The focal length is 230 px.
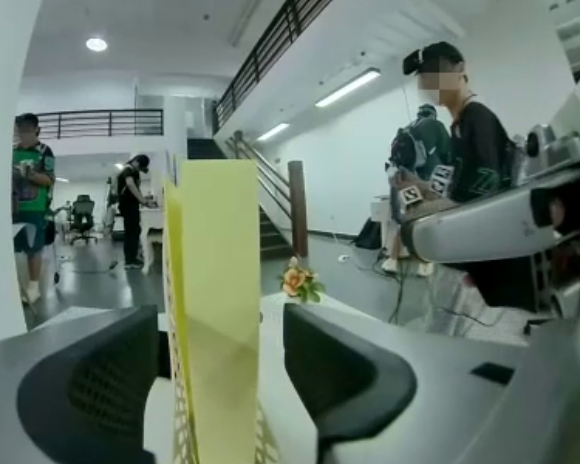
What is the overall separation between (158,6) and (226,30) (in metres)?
2.116

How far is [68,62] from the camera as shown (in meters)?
3.421

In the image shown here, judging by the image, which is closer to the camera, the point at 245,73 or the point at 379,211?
the point at 379,211

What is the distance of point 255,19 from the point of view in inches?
188.90

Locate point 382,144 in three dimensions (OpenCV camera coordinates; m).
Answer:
(1.397, -1.211, 3.313)

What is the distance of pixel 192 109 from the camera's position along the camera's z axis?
252.71 inches

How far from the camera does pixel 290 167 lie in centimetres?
301.9

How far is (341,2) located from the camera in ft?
5.761

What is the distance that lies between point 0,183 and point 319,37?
3078 millimetres

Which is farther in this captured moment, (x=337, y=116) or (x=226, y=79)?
(x=226, y=79)

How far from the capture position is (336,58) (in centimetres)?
257.1

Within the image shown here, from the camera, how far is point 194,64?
5.391 metres

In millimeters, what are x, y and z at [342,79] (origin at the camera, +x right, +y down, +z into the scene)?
(919, -2240, 3175)

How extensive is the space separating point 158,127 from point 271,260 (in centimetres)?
541.1

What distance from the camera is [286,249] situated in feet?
10.540

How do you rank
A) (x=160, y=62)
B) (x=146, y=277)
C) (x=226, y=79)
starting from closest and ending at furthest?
1. (x=146, y=277)
2. (x=160, y=62)
3. (x=226, y=79)

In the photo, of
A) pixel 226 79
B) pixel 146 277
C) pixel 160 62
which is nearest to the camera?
pixel 146 277

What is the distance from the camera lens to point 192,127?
21.143 ft

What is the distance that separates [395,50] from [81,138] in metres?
7.079

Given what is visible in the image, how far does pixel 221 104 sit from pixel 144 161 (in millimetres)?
3966

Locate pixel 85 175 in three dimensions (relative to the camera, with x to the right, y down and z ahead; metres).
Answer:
(-5.406, -1.373, 4.554)

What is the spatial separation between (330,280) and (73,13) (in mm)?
7277

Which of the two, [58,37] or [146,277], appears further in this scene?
[58,37]
